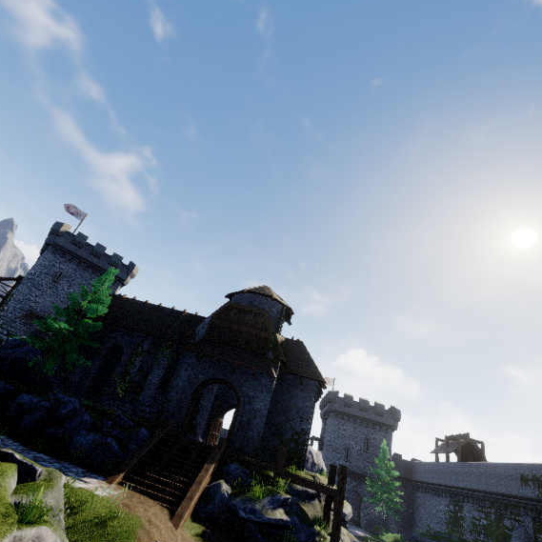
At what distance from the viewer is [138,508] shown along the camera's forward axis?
9.70 m

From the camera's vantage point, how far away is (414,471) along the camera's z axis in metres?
46.5

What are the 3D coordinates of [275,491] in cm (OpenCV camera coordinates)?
(18, 953, 1280)

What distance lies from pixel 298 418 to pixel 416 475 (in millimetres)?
37978

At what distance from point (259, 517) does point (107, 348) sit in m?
17.6

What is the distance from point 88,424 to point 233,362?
8.37 meters

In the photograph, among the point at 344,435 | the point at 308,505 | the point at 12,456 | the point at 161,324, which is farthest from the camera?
the point at 344,435

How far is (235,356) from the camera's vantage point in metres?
19.4

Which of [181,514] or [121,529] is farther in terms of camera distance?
[181,514]

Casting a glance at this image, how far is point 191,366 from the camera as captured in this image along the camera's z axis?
1955 cm

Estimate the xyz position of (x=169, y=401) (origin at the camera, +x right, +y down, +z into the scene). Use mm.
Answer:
(-6342, 8206, 18386)

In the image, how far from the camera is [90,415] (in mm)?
14197

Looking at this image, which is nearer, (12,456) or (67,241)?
(12,456)

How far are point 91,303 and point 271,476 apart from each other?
16394 millimetres

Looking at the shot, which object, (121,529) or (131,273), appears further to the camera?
(131,273)

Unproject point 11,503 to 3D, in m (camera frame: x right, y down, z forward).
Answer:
(-5.66, 5.11, 6.28)

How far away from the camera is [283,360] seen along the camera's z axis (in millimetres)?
19744

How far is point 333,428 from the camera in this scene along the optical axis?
4899cm

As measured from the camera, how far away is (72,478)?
989cm

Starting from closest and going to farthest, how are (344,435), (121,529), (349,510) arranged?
(121,529)
(349,510)
(344,435)

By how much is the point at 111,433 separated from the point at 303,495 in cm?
1062

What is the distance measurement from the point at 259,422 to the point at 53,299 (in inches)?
1290

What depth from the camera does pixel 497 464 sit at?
29963 millimetres
